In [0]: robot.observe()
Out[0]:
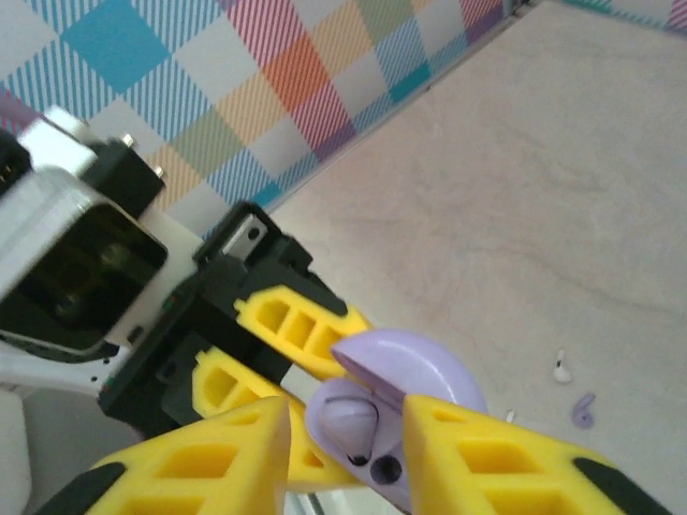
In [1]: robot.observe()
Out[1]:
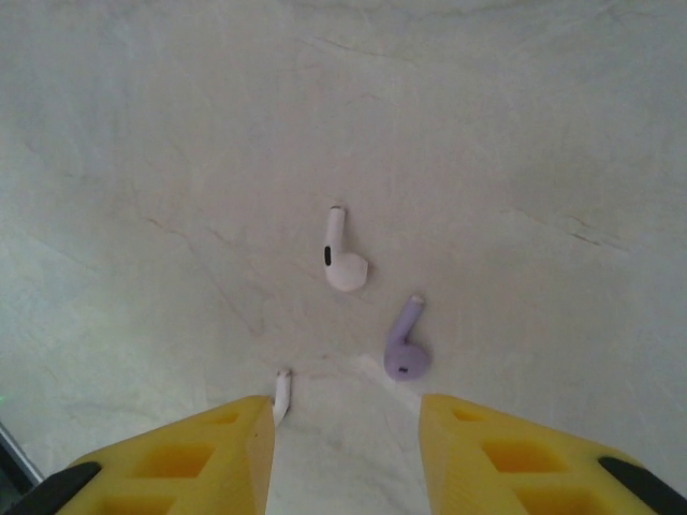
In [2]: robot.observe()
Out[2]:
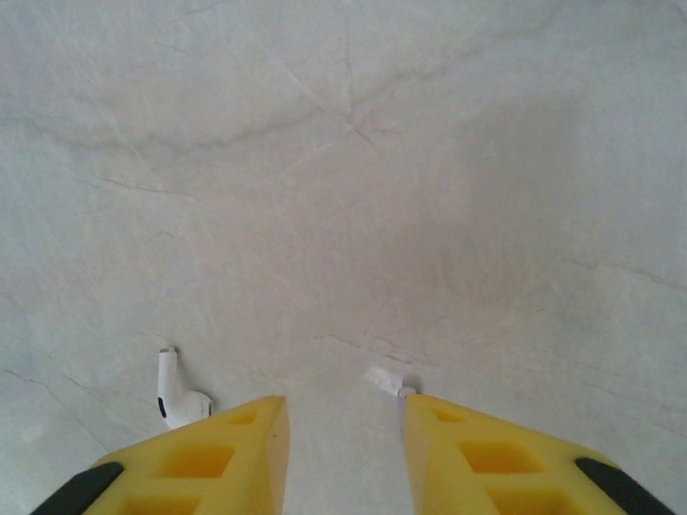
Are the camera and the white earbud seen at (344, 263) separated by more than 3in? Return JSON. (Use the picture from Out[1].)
{"result": true}

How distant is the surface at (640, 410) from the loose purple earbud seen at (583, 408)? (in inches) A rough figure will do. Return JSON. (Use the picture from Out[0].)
{"result_in": 2}

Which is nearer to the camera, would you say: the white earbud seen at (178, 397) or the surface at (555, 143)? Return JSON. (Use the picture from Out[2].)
{"result": "surface at (555, 143)"}

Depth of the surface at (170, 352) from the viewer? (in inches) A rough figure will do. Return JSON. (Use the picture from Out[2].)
{"result_in": 6}

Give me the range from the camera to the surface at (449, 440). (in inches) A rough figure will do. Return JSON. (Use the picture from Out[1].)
{"result_in": 3}

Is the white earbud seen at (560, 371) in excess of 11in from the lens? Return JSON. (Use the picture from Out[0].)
{"result": true}

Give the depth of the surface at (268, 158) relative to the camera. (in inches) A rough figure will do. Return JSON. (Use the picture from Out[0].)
{"result_in": 28}

